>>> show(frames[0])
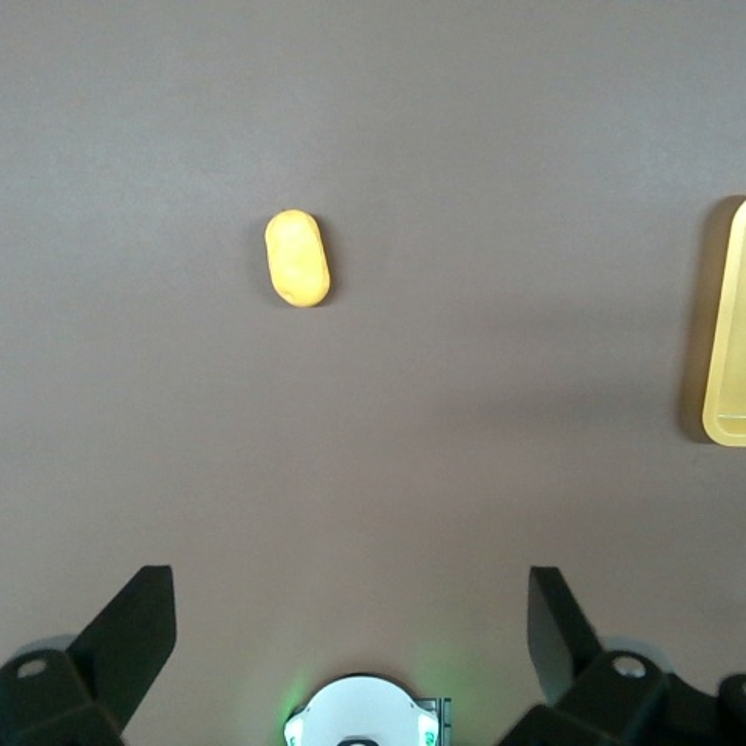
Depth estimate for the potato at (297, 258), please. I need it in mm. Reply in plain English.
In camera coordinates, the potato at (297, 258) has a depth of 534 mm.

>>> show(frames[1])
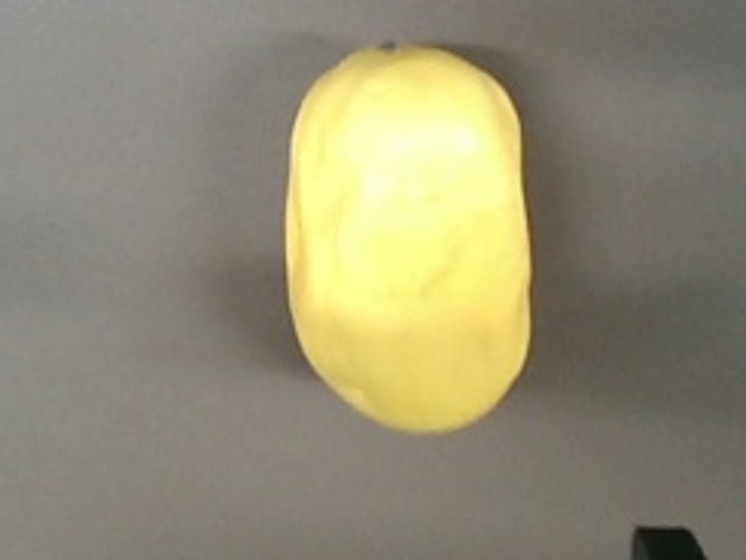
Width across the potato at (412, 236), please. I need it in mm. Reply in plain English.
The width of the potato at (412, 236) is 46 mm.

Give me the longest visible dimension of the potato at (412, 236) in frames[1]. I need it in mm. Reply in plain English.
The span of the potato at (412, 236) in frames[1] along its longest direction is 76 mm.

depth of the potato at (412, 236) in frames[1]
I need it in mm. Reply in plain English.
Measured from the camera, the potato at (412, 236) in frames[1] is 212 mm away.

